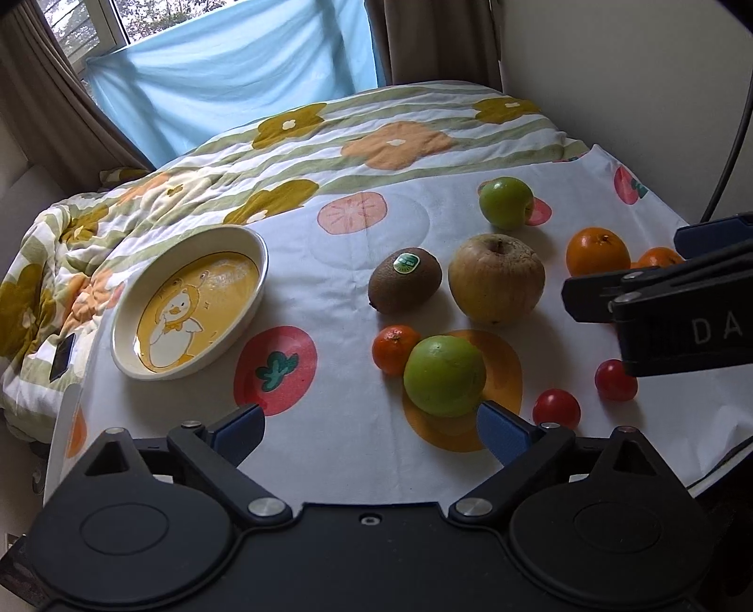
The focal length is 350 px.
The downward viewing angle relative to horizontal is 50 degrees.
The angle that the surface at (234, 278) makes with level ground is 2 degrees.
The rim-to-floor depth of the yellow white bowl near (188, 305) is 2.9 centimetres.
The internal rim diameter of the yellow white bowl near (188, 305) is 18.9 centimetres.
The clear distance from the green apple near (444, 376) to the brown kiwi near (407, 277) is 5.5 centimetres.
